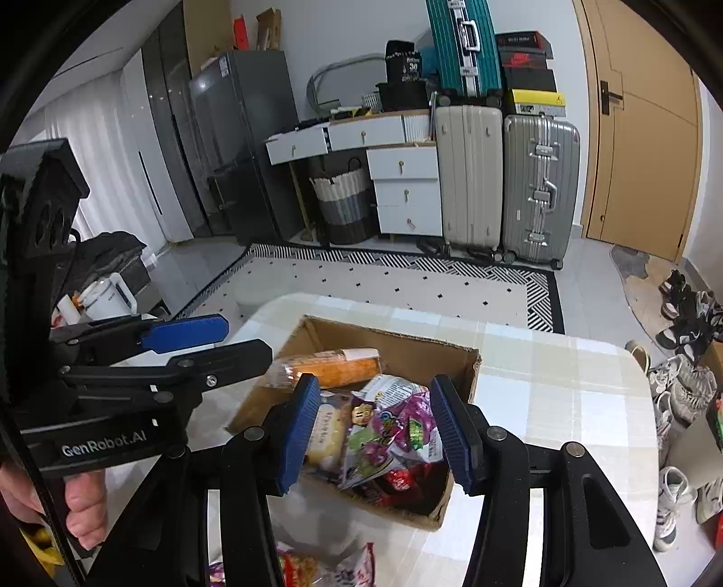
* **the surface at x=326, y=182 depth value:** 1.50 m
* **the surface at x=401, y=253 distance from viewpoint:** 1.58 m
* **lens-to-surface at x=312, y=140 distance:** 1.34 m
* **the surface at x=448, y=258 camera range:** 1.49 m
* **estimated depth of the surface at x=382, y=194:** 1.50 m
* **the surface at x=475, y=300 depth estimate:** 1.22 m
